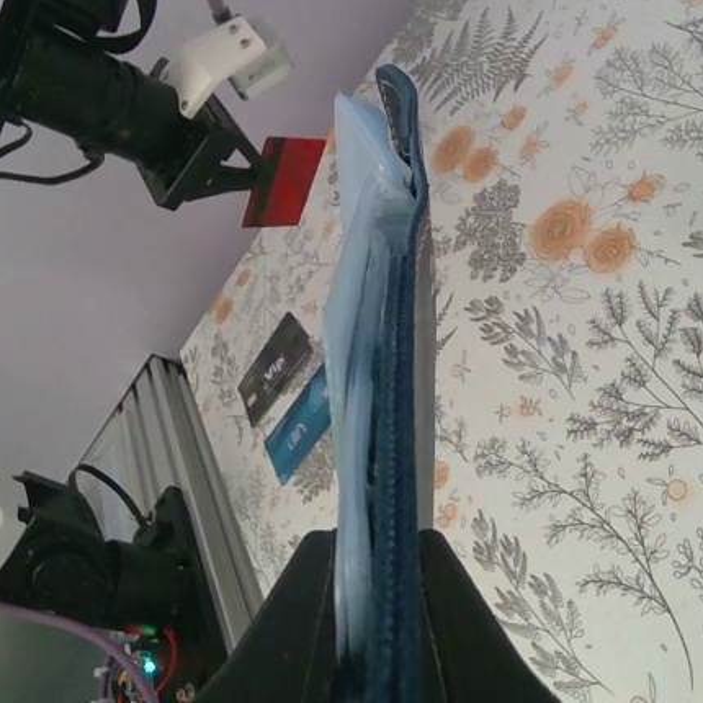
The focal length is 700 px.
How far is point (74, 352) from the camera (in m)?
0.760
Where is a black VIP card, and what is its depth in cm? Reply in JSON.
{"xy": [286, 350], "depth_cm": 59.3}
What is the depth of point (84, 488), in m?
0.787
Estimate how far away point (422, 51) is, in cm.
63.0
